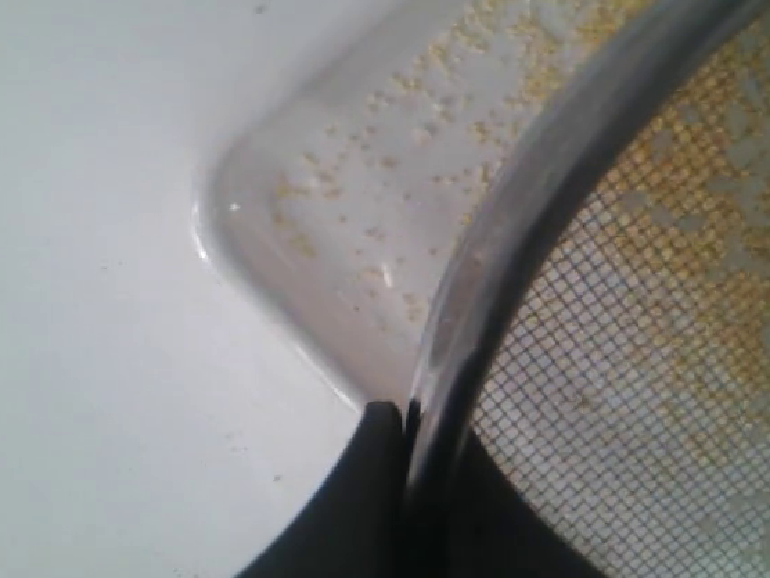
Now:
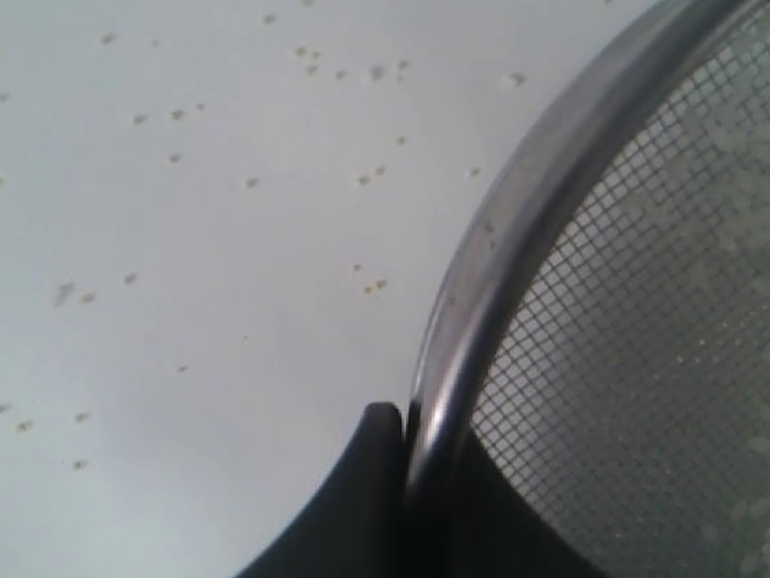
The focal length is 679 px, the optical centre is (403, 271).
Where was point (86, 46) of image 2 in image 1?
out of view
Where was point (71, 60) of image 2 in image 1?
out of view
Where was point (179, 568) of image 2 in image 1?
out of view
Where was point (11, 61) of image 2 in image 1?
out of view
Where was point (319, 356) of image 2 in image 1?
out of view
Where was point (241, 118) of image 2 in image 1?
out of view
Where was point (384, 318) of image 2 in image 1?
out of view
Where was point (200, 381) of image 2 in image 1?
out of view
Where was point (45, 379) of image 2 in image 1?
out of view
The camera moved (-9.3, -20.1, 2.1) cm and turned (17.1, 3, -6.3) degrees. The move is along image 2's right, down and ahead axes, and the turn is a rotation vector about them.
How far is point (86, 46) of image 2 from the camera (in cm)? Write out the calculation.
Match in image 1: out of view, so can't triangulate
Estimated depth ~ 14.9 cm
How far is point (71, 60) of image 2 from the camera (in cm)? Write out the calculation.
Match in image 1: out of view, so can't triangulate
Estimated depth ~ 14.9 cm
